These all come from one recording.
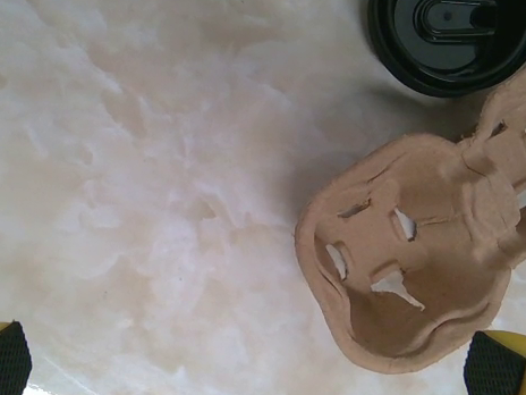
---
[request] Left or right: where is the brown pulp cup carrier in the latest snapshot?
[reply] right
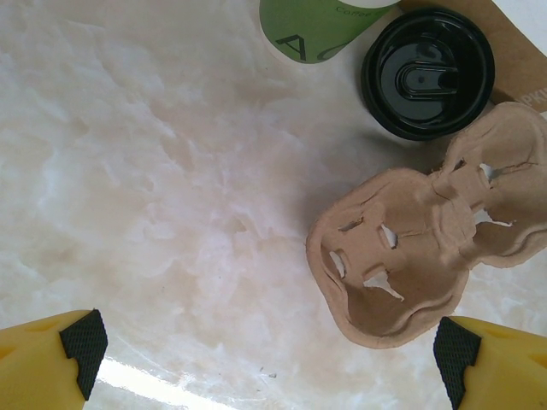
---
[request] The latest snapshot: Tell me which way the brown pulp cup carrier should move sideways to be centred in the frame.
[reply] left
